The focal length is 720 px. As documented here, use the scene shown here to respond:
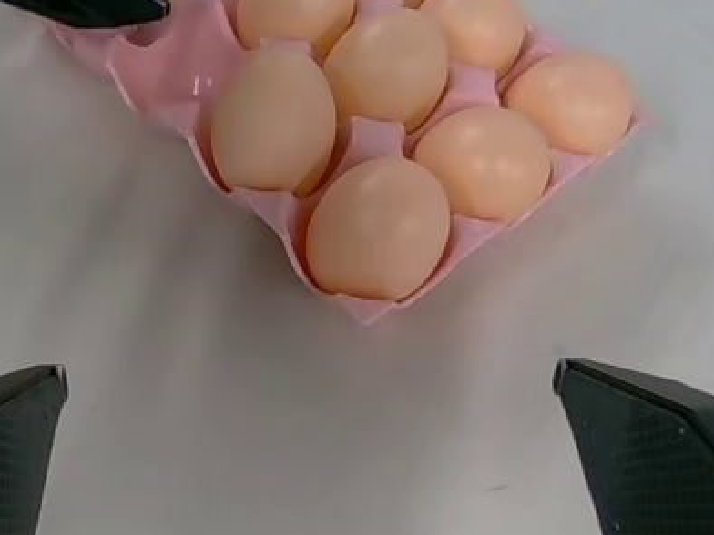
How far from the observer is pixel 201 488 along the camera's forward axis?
0.624 feet

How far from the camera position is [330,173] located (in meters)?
0.23

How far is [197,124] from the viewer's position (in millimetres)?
230

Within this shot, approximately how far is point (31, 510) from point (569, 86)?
22.0 centimetres

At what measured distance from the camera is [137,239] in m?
0.24

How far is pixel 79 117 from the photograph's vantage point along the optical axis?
0.899ft

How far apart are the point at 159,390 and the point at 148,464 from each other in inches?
0.94

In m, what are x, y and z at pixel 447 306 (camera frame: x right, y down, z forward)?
(0.029, 0.013, 0.239)

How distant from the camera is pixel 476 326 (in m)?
0.23

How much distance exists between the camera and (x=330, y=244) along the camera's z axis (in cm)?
20.9

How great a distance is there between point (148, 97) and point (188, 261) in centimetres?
5.7

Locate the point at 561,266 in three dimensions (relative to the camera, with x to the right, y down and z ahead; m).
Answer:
(0.069, 0.000, 0.254)

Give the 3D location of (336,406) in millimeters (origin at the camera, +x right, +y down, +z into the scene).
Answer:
(-6, 41, 211)

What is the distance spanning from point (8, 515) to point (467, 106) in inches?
8.18

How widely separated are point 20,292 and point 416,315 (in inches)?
5.04

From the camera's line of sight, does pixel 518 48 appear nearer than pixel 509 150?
No

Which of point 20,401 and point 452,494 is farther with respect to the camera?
point 452,494

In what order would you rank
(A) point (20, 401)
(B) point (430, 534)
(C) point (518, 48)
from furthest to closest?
(C) point (518, 48) > (B) point (430, 534) > (A) point (20, 401)

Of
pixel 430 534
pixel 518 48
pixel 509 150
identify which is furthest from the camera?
pixel 518 48

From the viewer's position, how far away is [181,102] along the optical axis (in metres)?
0.24

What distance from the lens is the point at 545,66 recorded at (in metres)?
0.26

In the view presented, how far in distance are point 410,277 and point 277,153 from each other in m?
0.06

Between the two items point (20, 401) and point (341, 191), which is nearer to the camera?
point (20, 401)
